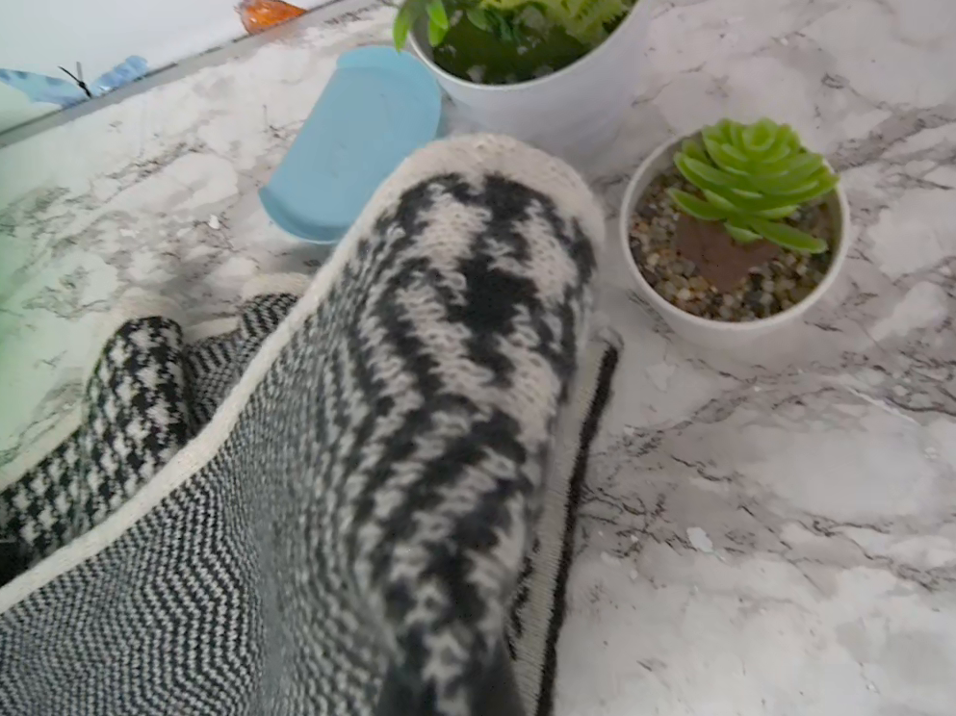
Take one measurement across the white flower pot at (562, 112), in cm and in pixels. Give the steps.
Real size ≈ 10.3 cm
Opposite edges: (449, 98), (642, 70)
Size in pixels = √((642 − 449)² + (98 − 70)²) = 195 px
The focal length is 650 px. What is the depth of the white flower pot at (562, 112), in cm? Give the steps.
Depth = focal length × real size ÷ size in pixels = 650 × 10.3 ÷ 195 = 34.3 cm
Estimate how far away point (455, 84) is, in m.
0.322
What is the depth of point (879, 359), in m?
0.323
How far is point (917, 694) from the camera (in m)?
0.281
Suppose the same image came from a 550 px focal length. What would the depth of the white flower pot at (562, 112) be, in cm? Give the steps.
Depth = focal length × real size ÷ size in pixels = 550 × 10.3 ÷ 195 = 29.1 cm
